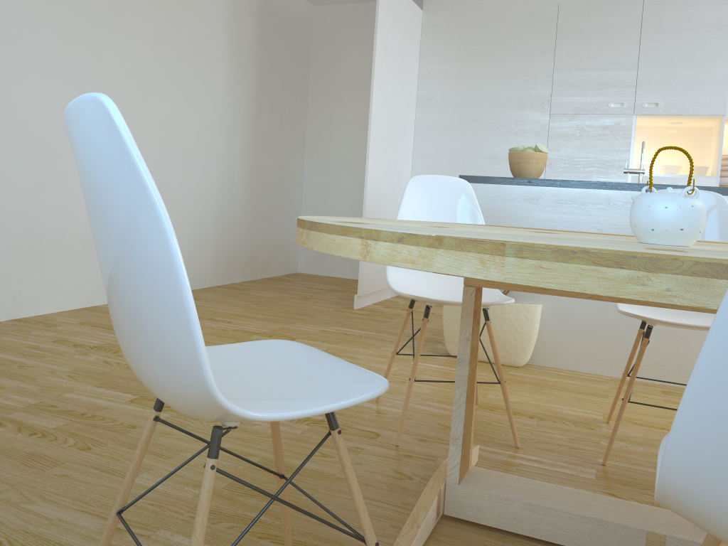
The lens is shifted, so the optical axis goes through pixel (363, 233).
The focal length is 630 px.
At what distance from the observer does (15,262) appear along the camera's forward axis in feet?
11.4

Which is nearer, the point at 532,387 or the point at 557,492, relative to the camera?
the point at 557,492

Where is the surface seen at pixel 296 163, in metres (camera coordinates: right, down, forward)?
(-0.68, -0.69, 6.26)

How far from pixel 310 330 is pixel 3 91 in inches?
82.5

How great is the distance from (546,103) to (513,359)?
98.8 inches

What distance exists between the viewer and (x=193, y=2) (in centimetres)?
464

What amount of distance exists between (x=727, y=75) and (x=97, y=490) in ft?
15.2

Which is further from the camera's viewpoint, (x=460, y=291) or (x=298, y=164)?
(x=298, y=164)

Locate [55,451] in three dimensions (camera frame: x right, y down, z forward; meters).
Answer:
(-0.89, 0.63, 1.82)

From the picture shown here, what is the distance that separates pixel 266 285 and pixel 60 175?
2.12 meters

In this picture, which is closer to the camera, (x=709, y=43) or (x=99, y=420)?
(x=99, y=420)

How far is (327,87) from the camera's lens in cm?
630

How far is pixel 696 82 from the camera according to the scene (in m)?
4.50

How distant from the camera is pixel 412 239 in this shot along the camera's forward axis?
1.14m

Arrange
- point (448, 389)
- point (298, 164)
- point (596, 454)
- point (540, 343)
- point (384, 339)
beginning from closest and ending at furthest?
point (596, 454)
point (448, 389)
point (540, 343)
point (384, 339)
point (298, 164)

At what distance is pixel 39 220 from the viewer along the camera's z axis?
3.58 meters

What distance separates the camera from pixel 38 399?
7.34 ft

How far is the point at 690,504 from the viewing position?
61 centimetres

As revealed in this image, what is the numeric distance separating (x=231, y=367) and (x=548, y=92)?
4.31m

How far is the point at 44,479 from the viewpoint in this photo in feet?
5.38

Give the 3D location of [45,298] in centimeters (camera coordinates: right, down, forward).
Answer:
(-185, 38, 366)

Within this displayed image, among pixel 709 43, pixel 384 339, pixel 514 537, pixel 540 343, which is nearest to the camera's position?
pixel 514 537

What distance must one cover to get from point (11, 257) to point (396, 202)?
2.75 m
